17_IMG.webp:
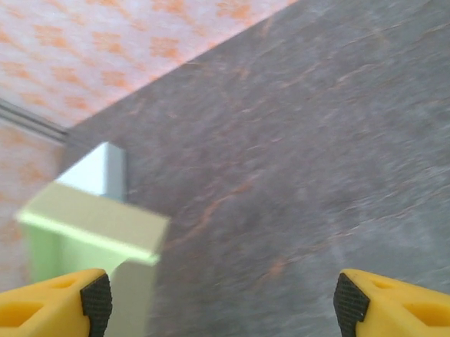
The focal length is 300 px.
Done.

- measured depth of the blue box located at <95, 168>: 19.4 in
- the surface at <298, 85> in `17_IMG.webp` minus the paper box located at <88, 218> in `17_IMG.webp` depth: 5.4 in
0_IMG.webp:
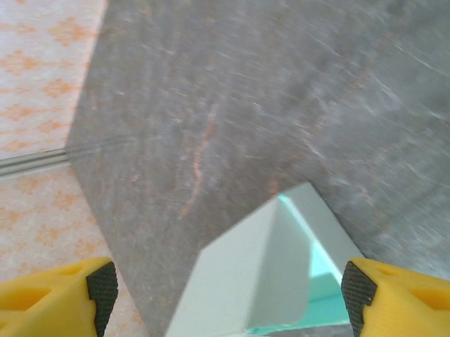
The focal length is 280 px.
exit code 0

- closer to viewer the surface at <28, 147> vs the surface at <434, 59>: The surface at <434, 59>
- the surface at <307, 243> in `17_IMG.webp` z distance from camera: 11.3 in
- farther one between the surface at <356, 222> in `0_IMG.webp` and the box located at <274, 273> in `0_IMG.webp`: The surface at <356, 222> in `0_IMG.webp`
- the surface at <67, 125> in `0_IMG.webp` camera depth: 25.4 in
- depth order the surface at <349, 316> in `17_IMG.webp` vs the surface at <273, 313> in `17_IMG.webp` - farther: The surface at <273, 313> in `17_IMG.webp`
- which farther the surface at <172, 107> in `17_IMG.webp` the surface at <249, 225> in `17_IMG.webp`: The surface at <172, 107> in `17_IMG.webp`
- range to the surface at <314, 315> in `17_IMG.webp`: 10.3 in
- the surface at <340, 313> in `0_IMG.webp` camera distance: 9.3 in
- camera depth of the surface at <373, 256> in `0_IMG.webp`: 8.6 in
